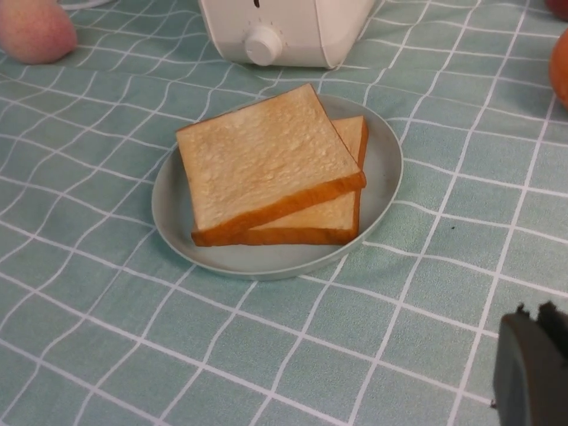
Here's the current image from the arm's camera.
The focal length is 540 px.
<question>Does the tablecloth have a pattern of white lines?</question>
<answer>Yes, it does.</answer>
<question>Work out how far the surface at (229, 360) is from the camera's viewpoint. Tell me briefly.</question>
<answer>Estimated at 321 millimeters.</answer>
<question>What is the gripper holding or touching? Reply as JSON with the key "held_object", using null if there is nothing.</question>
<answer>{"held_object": null}</answer>
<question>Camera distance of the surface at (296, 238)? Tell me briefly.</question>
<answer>Estimated at 362 millimeters.</answer>
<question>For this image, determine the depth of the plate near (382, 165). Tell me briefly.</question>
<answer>Depth: 396 millimeters.</answer>
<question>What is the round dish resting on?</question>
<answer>The round dish is resting on a green cloth with white lines.</answer>
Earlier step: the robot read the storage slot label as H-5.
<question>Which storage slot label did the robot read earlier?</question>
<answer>Slot H-5</answer>
